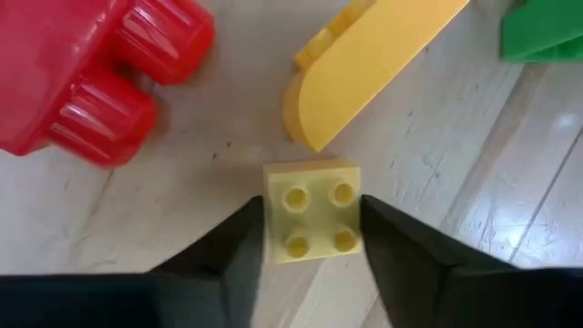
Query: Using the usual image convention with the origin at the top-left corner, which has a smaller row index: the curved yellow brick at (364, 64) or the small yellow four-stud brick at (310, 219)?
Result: The curved yellow brick.
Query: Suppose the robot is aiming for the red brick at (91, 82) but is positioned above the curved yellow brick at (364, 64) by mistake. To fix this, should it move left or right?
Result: Left.
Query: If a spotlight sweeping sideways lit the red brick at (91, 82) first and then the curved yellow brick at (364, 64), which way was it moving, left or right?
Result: Right.
